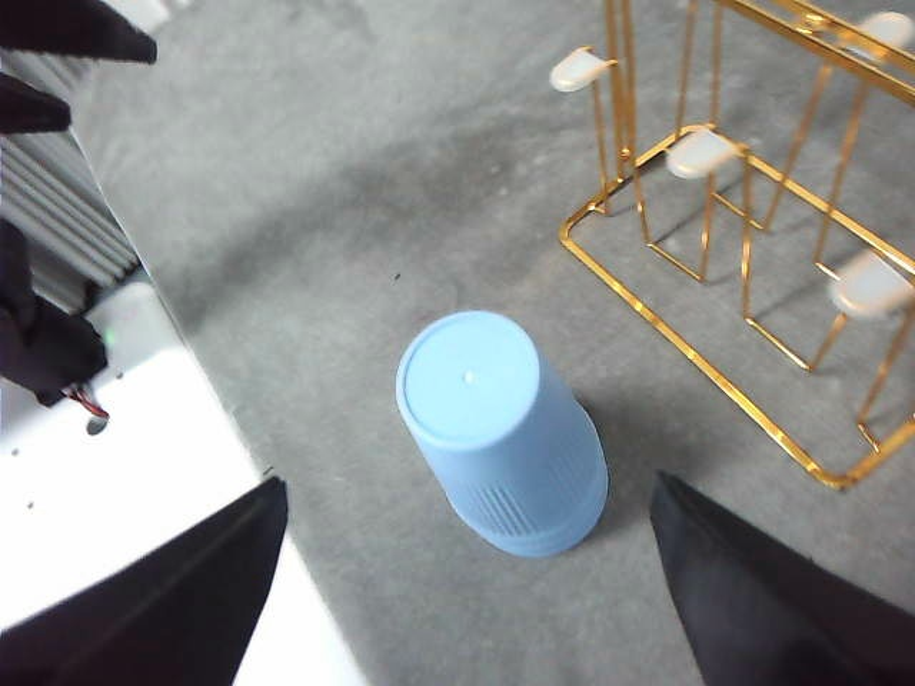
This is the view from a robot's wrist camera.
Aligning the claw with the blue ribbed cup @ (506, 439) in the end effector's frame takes 13mm right and 46mm down.
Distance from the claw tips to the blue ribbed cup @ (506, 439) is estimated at 112mm.
